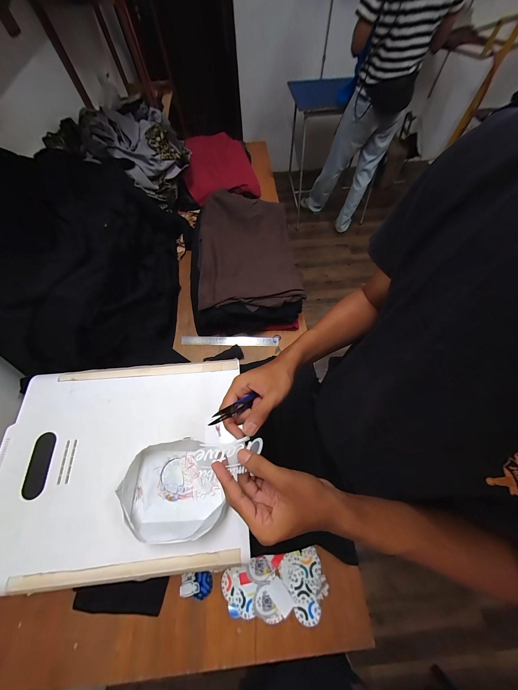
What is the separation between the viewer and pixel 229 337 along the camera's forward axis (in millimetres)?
788

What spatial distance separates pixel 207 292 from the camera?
2.361ft

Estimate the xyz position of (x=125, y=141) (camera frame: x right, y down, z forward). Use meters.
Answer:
(-0.540, -0.824, 0.932)

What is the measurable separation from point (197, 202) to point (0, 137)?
24.42 inches

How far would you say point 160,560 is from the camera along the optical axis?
0.426m

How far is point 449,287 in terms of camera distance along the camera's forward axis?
0.880 feet

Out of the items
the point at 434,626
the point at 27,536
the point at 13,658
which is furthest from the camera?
the point at 434,626

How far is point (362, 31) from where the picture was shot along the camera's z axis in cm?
117.1

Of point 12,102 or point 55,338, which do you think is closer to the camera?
point 55,338

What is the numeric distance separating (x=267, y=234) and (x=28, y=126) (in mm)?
907

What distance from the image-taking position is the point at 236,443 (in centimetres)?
29.6

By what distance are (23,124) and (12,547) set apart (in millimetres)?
1231

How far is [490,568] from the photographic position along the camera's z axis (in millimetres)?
252

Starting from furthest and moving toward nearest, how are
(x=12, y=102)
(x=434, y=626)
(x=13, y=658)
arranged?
(x=434, y=626) > (x=12, y=102) > (x=13, y=658)

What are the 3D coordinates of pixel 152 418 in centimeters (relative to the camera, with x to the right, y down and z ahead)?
(-24.5, 16.7, 53.4)

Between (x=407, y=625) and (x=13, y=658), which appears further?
(x=407, y=625)

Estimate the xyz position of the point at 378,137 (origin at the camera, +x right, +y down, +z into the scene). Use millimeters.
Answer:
(795, -1384, 1538)

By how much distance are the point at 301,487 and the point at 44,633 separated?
719 mm

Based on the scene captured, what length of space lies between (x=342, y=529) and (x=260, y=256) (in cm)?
78.4

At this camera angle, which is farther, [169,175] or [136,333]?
[169,175]

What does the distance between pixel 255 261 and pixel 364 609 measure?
94.7cm

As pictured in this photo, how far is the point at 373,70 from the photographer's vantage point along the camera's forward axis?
1247mm

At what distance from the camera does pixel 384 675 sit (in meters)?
0.981
